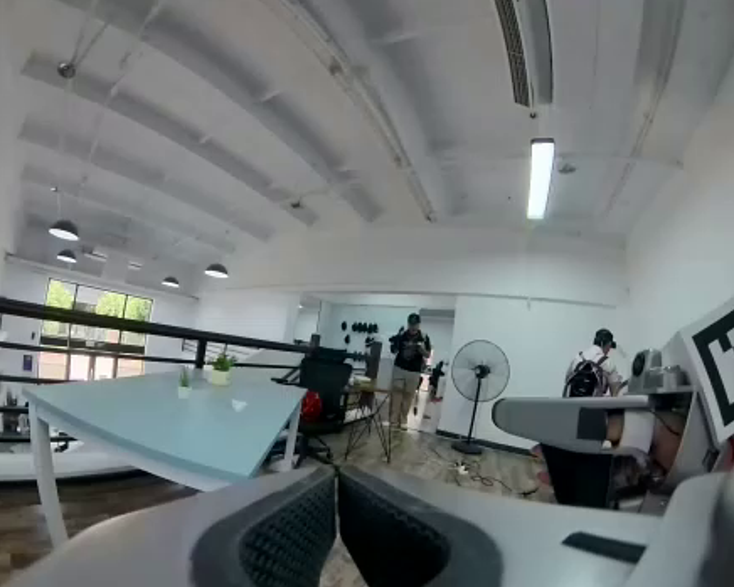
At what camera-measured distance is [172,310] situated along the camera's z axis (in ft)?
19.138

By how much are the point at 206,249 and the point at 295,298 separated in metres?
3.151

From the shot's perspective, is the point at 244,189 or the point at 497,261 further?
the point at 244,189

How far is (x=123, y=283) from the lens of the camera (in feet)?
15.949

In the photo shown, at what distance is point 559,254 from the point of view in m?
3.466

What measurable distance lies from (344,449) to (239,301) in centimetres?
509.6

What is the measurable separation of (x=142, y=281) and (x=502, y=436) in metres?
8.487

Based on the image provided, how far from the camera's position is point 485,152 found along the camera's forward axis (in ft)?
9.740

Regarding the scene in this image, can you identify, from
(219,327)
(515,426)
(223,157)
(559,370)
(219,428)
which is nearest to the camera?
(515,426)

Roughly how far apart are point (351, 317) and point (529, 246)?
420.6 centimetres

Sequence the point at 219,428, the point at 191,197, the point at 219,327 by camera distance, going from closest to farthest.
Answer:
the point at 219,428 → the point at 191,197 → the point at 219,327

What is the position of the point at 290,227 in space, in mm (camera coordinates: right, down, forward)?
(-1745, -1572, 5819)

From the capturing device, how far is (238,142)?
340.2cm

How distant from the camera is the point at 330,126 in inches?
121.55

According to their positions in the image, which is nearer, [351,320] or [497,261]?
[497,261]

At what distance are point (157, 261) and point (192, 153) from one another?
13.106 feet

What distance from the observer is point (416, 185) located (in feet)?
11.914

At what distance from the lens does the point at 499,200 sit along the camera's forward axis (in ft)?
12.201

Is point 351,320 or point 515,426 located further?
point 351,320

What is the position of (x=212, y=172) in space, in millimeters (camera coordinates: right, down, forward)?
(-2597, -2244, 3926)

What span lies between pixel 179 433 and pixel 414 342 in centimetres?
324.7

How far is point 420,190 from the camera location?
12.266 feet

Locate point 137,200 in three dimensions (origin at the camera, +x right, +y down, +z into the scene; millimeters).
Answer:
(-4754, -2245, 4186)
